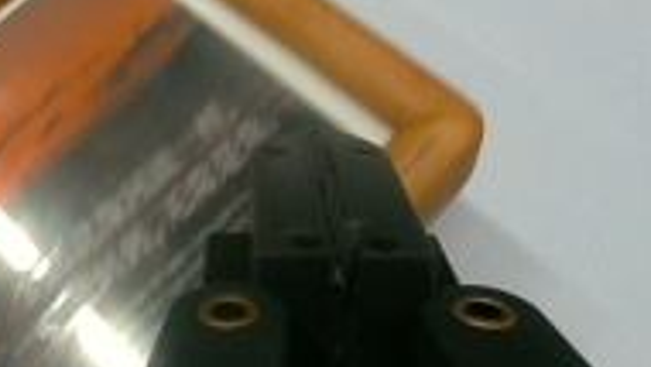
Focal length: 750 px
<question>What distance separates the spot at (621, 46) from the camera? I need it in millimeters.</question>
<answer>256 mm.</answer>
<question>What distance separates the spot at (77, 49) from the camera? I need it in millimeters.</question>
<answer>163 mm.</answer>
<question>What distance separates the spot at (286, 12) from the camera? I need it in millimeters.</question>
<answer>162 mm.</answer>
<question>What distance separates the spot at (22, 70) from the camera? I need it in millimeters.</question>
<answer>161 mm.</answer>
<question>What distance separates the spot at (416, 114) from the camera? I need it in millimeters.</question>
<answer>153 mm.</answer>
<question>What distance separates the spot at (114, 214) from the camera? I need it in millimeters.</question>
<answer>146 mm.</answer>
